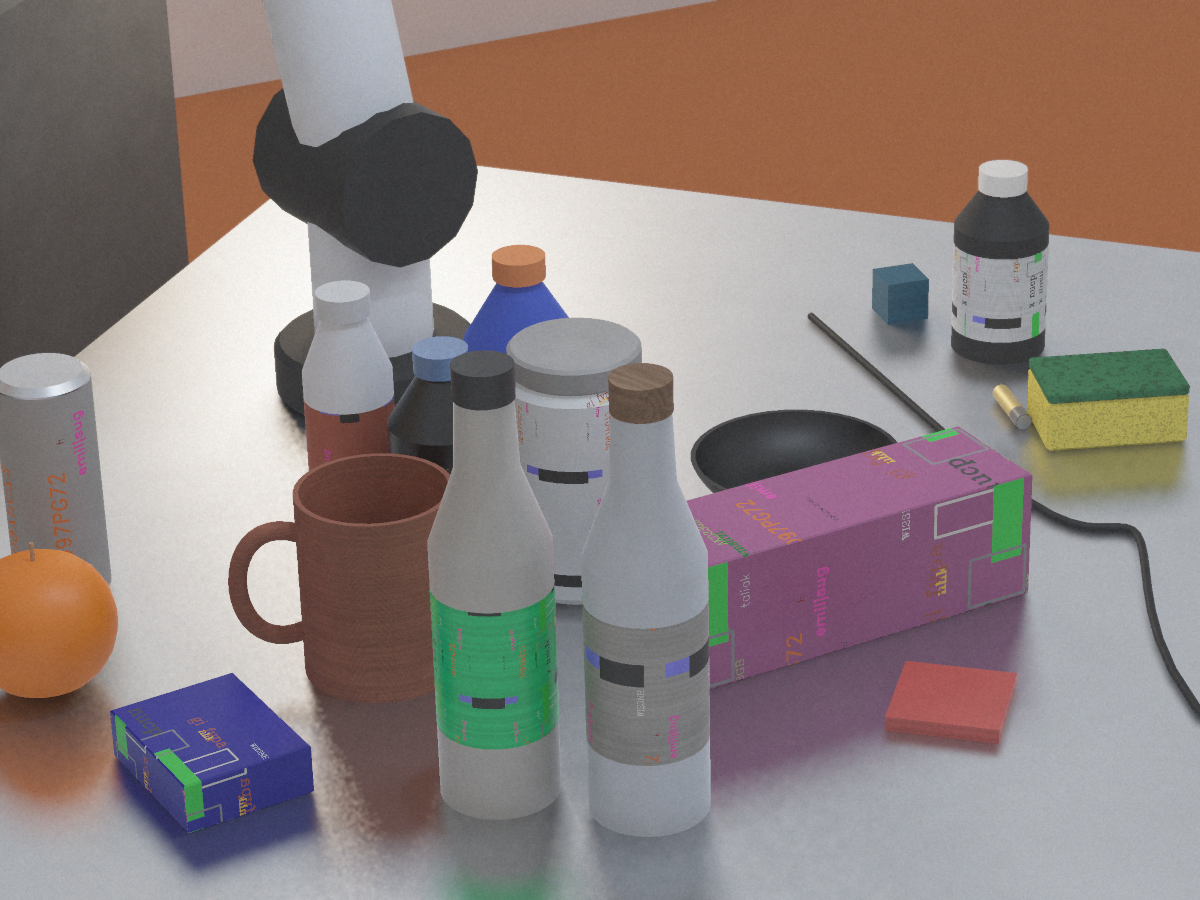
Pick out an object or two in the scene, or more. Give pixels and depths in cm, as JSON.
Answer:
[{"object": "mug", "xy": [356, 575], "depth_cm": 168.6}, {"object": "box", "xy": [860, 550], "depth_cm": 173.6}]

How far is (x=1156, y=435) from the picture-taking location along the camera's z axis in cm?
196.4

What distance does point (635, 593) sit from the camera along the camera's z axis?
1540mm

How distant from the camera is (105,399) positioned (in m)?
2.06

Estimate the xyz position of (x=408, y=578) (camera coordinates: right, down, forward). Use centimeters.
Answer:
(-9.8, 6.6, 169.1)

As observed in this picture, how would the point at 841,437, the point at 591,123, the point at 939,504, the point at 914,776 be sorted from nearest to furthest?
the point at 914,776
the point at 939,504
the point at 841,437
the point at 591,123

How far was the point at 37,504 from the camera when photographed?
178.5 cm

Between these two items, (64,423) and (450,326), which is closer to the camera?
(64,423)

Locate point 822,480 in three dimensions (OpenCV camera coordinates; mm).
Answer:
(119, 16, 1773)

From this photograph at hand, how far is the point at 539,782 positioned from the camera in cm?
161.5

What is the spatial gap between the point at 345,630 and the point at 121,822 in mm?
159

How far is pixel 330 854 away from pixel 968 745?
327mm

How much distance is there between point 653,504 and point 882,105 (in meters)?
3.49

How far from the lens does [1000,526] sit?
5.833 feet

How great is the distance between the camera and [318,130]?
195.5 cm

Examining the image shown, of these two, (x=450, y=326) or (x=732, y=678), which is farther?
(x=450, y=326)

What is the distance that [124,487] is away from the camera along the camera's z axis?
76.75 inches

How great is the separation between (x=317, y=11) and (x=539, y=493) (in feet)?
1.09
